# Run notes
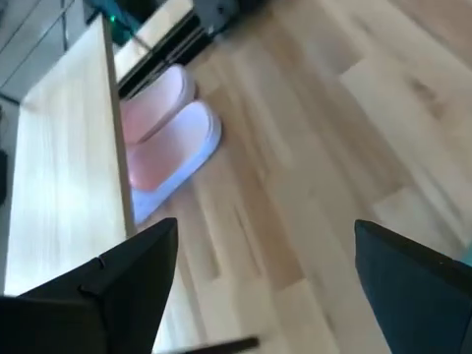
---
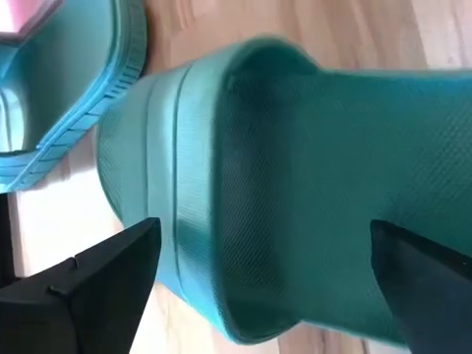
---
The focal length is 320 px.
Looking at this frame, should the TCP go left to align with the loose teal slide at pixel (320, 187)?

no

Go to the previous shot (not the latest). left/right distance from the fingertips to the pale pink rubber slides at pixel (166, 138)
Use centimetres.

Centering the tool tip on the pale pink rubber slides at pixel (166, 138) calls for a sideways translation of 11.6 centimeters to the left.

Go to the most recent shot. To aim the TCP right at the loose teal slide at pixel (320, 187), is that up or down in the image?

In the wrist camera frame, the gripper points at the loose teal slide at pixel (320, 187) by going up.

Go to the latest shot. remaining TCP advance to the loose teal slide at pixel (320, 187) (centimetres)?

The gripper's remaining advance to be level with the loose teal slide at pixel (320, 187) is 1.3 centimeters.

